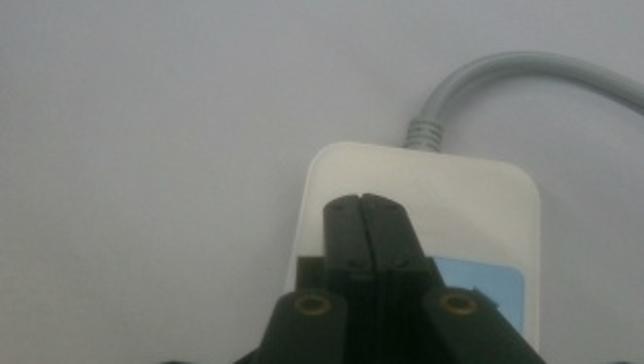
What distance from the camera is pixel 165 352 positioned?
14.8 cm

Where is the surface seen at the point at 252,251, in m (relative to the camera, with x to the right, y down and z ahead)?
(-0.025, 0.025, 0.160)

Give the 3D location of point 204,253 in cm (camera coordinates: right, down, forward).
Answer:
(-4.2, 2.6, 16.0)

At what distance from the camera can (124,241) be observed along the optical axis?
6.43 inches

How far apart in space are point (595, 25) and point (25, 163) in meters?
0.242

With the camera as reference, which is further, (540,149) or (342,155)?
(540,149)

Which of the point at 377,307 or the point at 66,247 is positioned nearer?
the point at 377,307

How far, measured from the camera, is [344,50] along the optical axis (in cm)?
19.2

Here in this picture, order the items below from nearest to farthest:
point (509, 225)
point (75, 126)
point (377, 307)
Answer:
point (377, 307)
point (509, 225)
point (75, 126)

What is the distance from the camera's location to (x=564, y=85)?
18.1cm

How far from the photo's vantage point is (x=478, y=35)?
192mm

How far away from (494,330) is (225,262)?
0.368ft

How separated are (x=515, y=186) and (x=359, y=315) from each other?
3.15 inches

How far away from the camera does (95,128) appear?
182 millimetres

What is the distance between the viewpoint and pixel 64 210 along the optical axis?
0.169 meters

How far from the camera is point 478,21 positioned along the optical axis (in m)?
0.195

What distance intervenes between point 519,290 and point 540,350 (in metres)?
0.038
